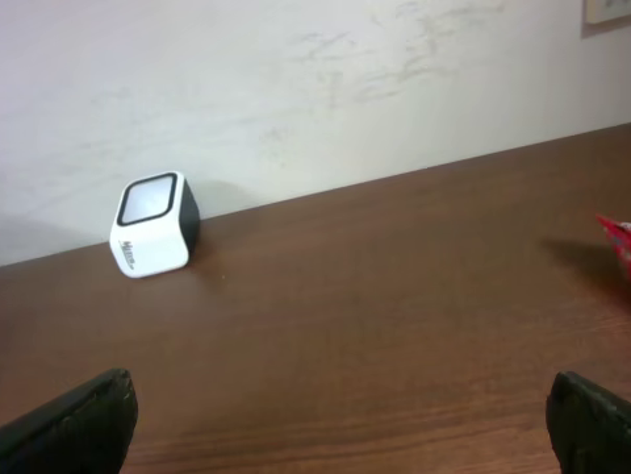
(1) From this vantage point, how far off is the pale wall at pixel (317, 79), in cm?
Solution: 56.5
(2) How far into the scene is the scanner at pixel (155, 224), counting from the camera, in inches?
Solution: 20.6
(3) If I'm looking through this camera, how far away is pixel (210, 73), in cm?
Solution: 56.5
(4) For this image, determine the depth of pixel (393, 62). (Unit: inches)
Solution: 21.7
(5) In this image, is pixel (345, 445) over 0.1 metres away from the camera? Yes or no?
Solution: yes
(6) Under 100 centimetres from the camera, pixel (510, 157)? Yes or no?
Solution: yes
